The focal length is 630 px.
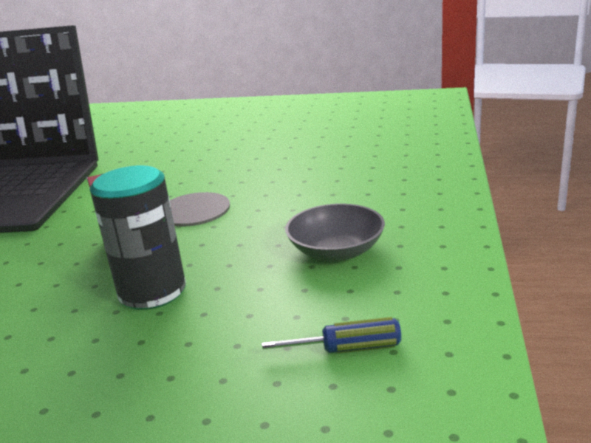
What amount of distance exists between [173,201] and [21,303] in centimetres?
23.8

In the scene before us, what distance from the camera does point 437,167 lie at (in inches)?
32.67

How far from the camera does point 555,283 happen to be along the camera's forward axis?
197.4 cm

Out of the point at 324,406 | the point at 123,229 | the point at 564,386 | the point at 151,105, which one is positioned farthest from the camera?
the point at 564,386

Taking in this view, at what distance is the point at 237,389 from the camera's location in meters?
0.479

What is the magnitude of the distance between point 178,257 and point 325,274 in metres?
0.143

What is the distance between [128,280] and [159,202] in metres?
0.079

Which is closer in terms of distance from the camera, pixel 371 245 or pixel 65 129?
pixel 371 245

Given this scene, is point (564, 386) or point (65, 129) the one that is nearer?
point (65, 129)

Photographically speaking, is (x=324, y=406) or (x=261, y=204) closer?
(x=324, y=406)

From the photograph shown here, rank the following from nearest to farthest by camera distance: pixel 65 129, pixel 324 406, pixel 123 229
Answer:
1. pixel 324 406
2. pixel 123 229
3. pixel 65 129

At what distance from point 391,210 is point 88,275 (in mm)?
342

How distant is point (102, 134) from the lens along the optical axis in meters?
1.101

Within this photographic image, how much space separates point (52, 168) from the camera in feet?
3.045

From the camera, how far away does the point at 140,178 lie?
0.556m

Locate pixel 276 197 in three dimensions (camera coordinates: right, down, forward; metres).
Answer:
(-0.024, -0.030, 0.791)

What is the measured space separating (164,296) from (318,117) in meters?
0.571

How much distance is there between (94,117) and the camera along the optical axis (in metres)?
1.204

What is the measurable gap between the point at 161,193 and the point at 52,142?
18.44 inches

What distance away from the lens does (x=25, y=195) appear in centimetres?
84.3

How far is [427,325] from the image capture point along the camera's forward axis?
0.528m

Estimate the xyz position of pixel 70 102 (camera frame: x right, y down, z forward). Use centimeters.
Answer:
(-33.0, -17.4, 92.3)

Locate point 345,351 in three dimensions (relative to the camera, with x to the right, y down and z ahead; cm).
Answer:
(4.0, 10.4, 50.3)
